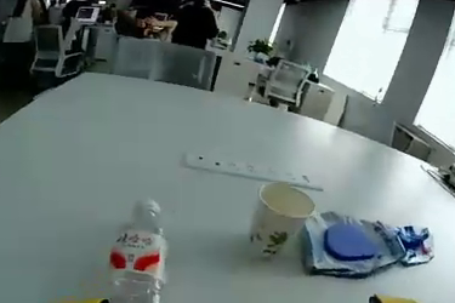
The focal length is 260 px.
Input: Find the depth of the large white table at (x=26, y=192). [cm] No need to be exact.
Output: 27 centimetres
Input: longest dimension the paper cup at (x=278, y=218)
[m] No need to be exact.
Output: 0.09 metres
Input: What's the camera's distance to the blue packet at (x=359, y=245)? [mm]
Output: 377 millimetres
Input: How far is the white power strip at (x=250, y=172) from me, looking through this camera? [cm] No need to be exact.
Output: 49 centimetres
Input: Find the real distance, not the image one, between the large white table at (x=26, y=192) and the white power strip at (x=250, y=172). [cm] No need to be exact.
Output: 39 centimetres
